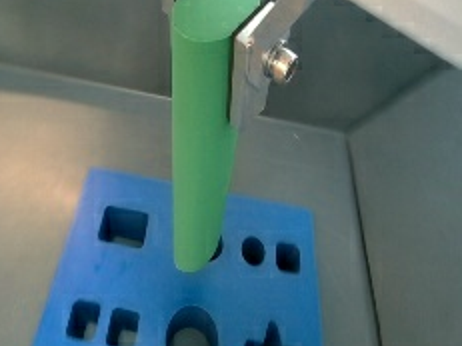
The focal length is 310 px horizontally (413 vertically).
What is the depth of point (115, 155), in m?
0.39
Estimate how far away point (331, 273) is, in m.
0.34
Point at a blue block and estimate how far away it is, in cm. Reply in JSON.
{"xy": [117, 275], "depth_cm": 27.0}
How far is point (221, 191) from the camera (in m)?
0.17
